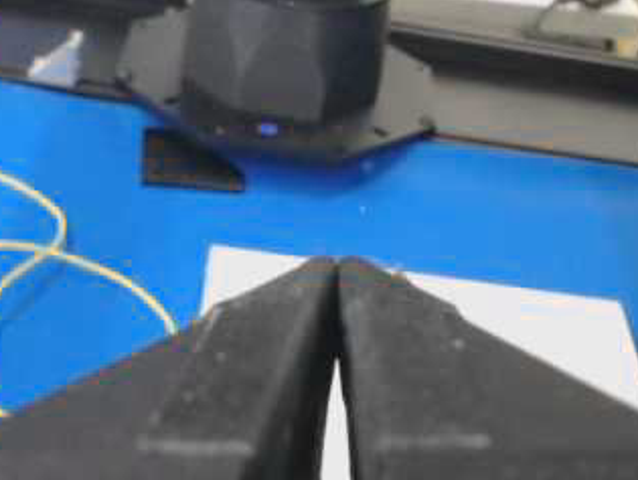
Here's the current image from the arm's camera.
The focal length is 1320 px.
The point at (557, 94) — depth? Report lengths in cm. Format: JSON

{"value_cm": 90.5}

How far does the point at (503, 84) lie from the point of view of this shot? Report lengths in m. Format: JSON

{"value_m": 0.911}

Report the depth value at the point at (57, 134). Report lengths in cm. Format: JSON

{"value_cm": 76.1}

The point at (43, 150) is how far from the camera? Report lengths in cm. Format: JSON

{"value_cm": 74.2}

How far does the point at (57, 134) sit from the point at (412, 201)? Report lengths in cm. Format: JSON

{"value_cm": 20.7}

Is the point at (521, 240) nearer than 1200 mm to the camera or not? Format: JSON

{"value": true}

